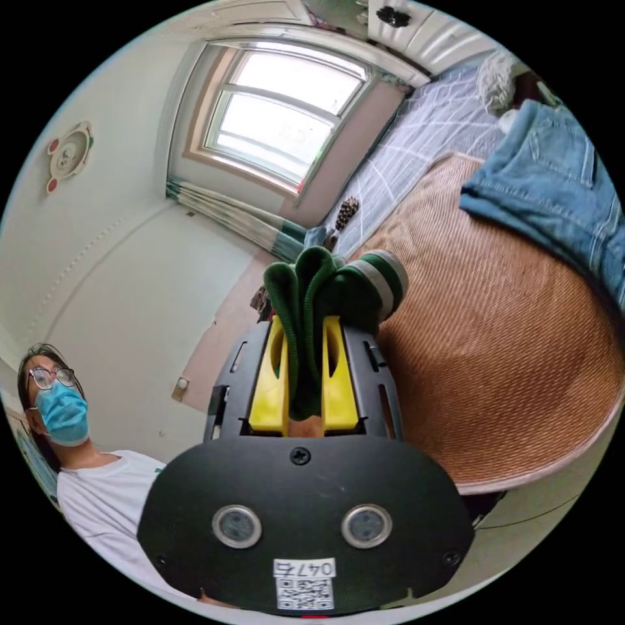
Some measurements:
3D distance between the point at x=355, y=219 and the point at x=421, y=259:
77 centimetres.
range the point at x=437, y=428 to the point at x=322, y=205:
247 centimetres.
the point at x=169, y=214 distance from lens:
192 centimetres.
